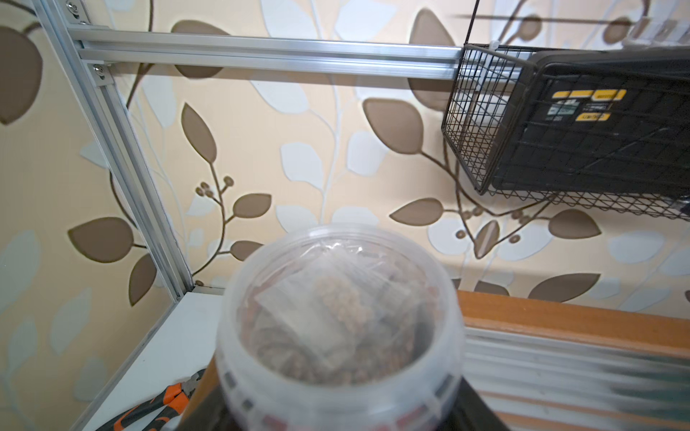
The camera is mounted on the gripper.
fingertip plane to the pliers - 13.7 cm
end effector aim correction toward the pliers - left by 24.2 cm and down by 28.6 cm
